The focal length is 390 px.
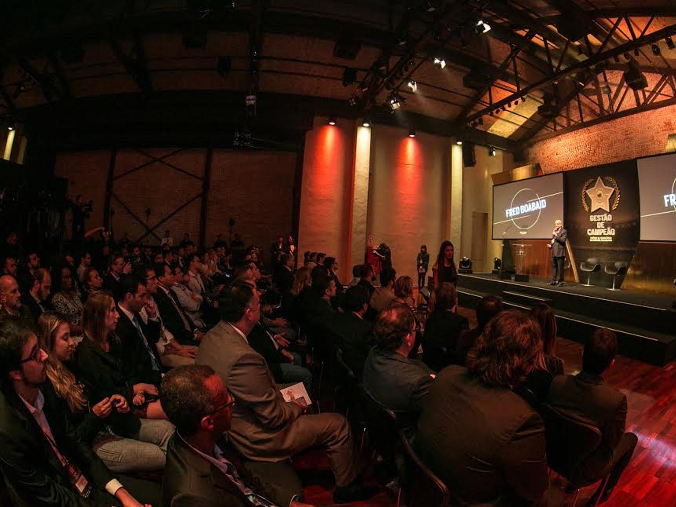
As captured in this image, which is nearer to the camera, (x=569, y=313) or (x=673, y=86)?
(x=569, y=313)

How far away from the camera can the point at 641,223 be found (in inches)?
301

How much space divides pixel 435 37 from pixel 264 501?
729cm

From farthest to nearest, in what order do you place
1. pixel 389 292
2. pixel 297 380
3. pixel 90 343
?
pixel 389 292
pixel 297 380
pixel 90 343

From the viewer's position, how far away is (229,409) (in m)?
1.29

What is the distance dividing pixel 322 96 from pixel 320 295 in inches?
298

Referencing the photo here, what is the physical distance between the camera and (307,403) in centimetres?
245

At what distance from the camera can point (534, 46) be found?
840 cm

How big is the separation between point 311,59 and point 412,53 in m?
2.61

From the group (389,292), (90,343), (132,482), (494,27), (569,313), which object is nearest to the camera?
(132,482)

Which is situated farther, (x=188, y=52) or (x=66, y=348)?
(x=188, y=52)

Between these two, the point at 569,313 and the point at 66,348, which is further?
the point at 569,313

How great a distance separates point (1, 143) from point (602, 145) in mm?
17383

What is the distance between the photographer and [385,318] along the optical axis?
6.84ft

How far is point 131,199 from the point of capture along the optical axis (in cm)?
1236

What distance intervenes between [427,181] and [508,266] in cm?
353

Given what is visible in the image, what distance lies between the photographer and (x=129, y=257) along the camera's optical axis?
715 cm

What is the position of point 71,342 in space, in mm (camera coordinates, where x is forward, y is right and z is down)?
(1966, -1280, 428)

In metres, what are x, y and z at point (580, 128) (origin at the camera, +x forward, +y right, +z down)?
(10.87, 6.92, -3.56)

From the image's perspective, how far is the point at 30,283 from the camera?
4417 millimetres

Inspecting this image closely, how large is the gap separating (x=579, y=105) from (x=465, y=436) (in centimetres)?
1145

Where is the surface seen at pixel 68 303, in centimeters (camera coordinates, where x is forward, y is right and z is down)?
(402, -265, 49)

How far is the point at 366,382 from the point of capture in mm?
2094
